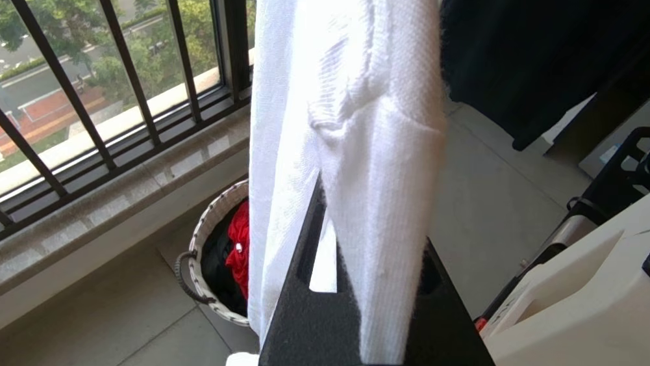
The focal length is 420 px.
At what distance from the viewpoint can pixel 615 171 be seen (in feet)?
1.81

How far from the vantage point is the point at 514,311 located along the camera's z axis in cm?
39.2

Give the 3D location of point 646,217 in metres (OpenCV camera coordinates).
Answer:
(0.201, 0.021, 0.264)

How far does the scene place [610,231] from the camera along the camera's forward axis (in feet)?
1.03

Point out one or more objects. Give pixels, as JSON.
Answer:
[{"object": "laundry basket", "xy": [197, 241]}]

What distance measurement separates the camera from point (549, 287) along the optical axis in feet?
1.25

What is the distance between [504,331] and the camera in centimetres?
35.3

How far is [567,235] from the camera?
49.0 cm

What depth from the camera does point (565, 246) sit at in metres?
0.48

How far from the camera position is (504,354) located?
0.964 feet
